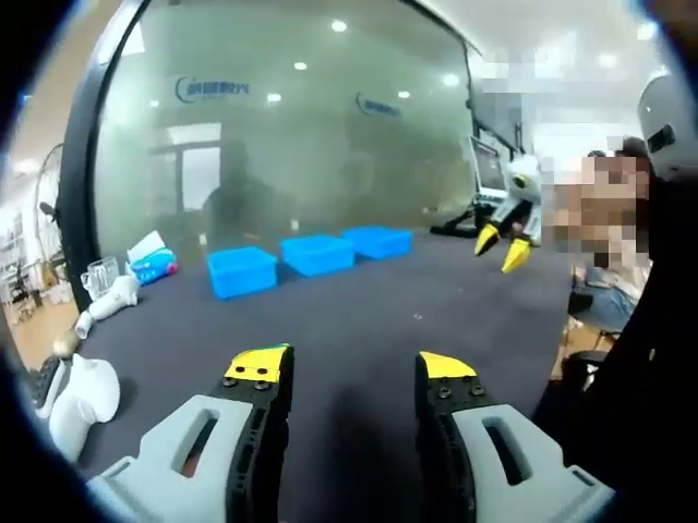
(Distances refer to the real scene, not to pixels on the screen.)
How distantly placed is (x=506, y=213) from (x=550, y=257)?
1.084 feet

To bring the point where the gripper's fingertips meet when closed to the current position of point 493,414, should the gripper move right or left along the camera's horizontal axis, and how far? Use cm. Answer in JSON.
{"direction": "right", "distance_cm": 4.7}

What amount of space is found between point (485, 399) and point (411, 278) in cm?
36.4

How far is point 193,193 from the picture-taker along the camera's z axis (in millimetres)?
515

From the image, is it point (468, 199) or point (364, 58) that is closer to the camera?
point (364, 58)

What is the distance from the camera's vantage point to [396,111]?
2.811 feet

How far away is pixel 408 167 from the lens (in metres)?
0.952

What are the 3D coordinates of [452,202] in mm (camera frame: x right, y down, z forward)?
(527, -295, 1185)

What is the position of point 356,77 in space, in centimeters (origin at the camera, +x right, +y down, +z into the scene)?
(-0.3, -69.7, 71.5)

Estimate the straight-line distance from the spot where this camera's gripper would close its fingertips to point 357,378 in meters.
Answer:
0.085

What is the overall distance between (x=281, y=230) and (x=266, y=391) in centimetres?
67.5

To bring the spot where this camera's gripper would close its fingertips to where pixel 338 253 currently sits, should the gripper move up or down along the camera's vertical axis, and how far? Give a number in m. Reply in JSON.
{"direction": "up", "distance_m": 0.055}

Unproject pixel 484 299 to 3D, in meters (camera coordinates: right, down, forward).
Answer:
(0.194, 0.066, 0.309)

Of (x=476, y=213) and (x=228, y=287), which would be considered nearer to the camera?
(x=228, y=287)

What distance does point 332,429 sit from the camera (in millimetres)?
131

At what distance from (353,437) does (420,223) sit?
3.347 ft

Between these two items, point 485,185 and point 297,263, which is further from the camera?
point 485,185

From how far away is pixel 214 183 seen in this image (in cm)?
54.7

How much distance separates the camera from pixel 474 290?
343mm

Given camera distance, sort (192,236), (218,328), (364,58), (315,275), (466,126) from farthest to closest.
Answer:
(466,126)
(364,58)
(192,236)
(315,275)
(218,328)

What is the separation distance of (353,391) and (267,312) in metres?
0.196

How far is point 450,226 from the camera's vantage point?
804mm

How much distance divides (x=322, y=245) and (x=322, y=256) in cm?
13.3

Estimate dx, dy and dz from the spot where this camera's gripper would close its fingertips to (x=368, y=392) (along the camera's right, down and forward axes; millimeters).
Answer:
(12, 63, 43)

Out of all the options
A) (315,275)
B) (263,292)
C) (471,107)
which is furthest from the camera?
(471,107)

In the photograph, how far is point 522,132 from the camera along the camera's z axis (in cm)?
98.4

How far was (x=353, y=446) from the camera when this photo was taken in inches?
4.58
